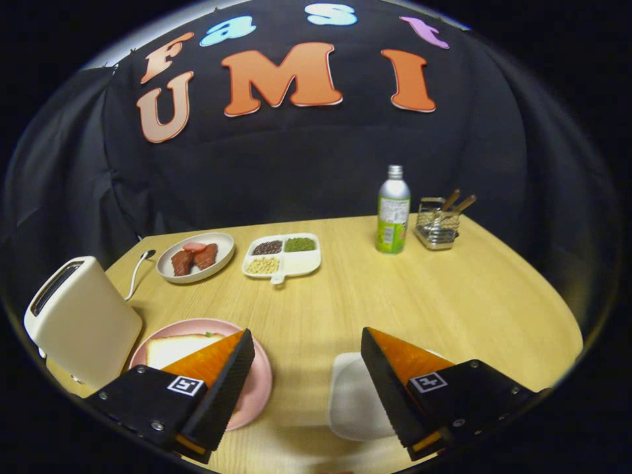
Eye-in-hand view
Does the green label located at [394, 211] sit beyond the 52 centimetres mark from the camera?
No.
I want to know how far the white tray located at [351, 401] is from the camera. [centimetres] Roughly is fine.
17 centimetres.
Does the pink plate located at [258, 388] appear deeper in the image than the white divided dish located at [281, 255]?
No.
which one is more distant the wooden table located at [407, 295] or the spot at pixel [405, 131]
The spot at pixel [405, 131].
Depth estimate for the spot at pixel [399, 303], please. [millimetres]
324 millimetres.
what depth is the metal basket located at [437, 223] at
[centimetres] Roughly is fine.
43 centimetres.
